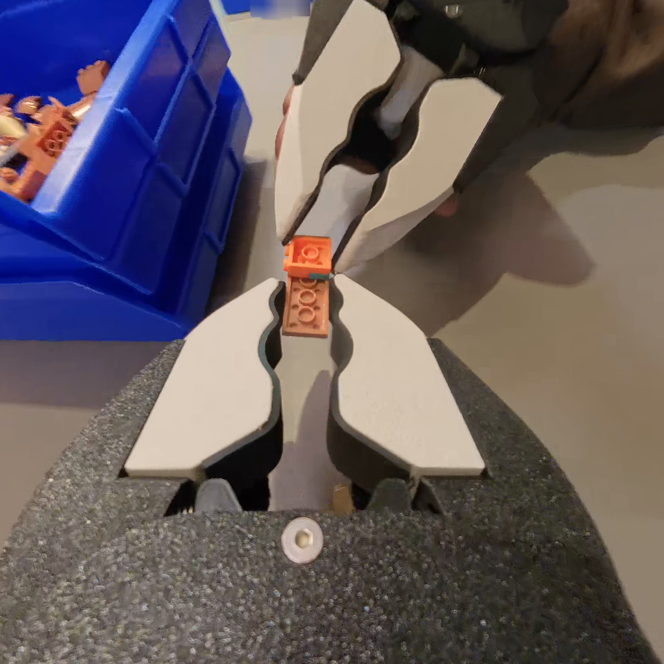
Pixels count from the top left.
Operator: What is the direct line distance between point (x=471, y=171) and point (x=130, y=231)?
[a] 14.1 centimeters [b] 21.4 centimeters [c] 32.5 centimeters
Robot: a
Operator: Tell me the distance from the viewpoint to point (x=66, y=382).
[a] 9.2 centimeters [b] 23.0 centimeters [c] 14.6 centimeters
Robot: b
Operator: Which one is farther, camera-wise: point (x=247, y=243) or point (x=130, y=231)?
[a] point (x=247, y=243) [b] point (x=130, y=231)
Robot: a
Operator: Which has the lower depth value, point (x=471, y=171) or point (x=59, y=208)?
[a] point (x=59, y=208) [b] point (x=471, y=171)
Robot: a
